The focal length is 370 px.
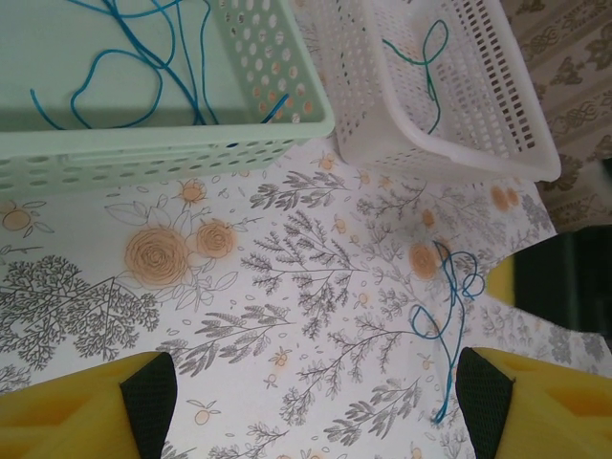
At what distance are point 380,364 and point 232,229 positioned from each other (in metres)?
0.167

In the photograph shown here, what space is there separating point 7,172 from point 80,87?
10.0 cm

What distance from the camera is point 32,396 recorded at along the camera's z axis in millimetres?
69

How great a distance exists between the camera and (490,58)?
0.459 metres

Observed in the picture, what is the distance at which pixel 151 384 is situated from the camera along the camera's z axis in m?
0.082

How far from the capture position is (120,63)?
0.882 ft

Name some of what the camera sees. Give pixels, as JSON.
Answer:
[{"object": "teal-green cable", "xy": [433, 96]}]

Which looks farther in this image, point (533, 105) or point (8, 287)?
point (533, 105)

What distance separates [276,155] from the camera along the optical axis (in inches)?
11.32

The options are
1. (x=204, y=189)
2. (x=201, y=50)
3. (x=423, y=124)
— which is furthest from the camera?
(x=423, y=124)

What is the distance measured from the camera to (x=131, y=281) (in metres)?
0.229

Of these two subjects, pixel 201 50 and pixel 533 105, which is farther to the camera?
pixel 533 105

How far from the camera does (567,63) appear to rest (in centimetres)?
59.3

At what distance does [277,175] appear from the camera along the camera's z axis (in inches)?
12.55

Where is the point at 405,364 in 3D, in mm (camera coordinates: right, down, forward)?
(85, 119, 328)

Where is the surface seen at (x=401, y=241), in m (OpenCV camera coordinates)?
(0.093, 0.011, 0.378)

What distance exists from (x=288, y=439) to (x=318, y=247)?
0.478ft

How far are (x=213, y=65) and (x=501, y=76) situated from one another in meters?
0.343
